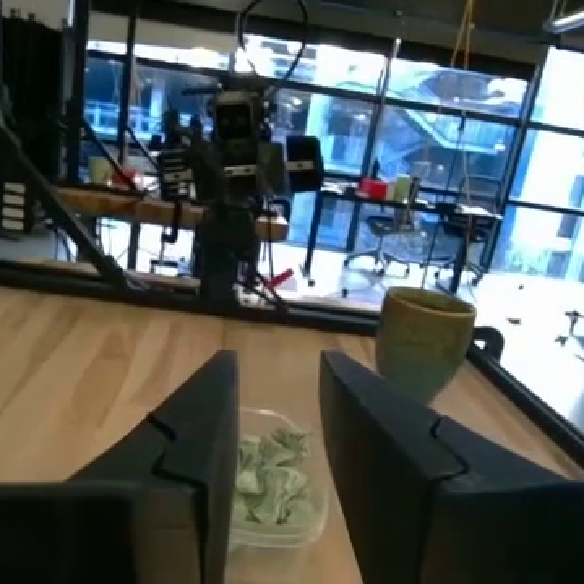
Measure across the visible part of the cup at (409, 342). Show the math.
Real span ≈ 9.2 cm
Opposite edges: (378, 335), (465, 357)
Span in the image = √((465 − 378)² + (357 − 335)²) = 90 px
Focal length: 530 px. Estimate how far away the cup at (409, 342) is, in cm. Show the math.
Distance = focal length × real span / span in the image = 530 × 9.2 / 90 = 54.2 cm
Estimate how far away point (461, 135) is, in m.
4.393
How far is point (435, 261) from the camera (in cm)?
446.4
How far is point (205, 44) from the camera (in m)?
4.212
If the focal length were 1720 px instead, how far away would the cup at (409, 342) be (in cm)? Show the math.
Distance = focal length × real span / span in the image = 1720 × 9.2 / 90 = 175.8 cm
